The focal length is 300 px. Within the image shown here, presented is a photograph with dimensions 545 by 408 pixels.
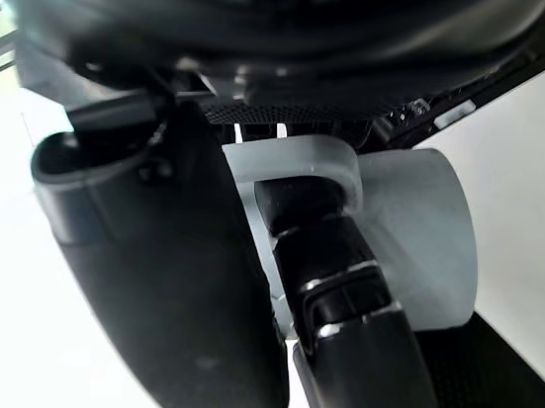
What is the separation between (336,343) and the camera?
65 mm

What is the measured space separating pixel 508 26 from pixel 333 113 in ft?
0.11

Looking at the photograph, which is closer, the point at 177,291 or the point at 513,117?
the point at 177,291

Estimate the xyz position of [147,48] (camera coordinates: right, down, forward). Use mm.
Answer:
(-20, -24, 48)

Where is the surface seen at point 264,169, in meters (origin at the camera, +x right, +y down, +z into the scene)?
(-0.002, -0.010, 0.082)

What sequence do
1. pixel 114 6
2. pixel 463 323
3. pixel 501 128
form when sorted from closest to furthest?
pixel 114 6 → pixel 463 323 → pixel 501 128

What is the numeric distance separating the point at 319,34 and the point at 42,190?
0.159 feet

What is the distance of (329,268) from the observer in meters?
0.07

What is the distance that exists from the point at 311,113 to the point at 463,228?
2.57 inches

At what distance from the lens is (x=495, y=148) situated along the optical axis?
0.35 metres

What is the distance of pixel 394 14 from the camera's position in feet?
0.15

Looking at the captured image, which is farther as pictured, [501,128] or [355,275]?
[501,128]

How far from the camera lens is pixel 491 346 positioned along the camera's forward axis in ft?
0.26

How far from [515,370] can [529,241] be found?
1.060 feet

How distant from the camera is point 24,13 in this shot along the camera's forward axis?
0.151 ft

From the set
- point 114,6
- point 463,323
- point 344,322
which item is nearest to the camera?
point 114,6

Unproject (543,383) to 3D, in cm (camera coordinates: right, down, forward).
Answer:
(7.1, 4.7, 7.3)

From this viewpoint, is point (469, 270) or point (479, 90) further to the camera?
point (479, 90)

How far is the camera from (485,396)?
6.8 cm

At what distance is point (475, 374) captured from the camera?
72 millimetres

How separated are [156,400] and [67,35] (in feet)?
0.23

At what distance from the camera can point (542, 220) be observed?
1.042 ft

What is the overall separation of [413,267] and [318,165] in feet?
0.15
